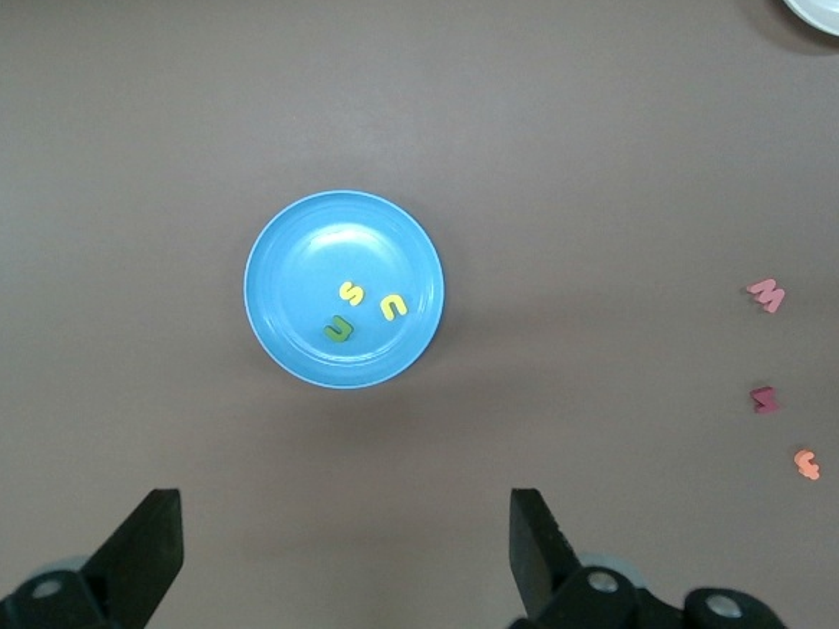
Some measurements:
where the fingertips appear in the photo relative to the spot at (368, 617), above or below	Above.
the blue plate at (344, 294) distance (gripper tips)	408 millimetres.
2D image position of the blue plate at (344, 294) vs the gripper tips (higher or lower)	Higher.
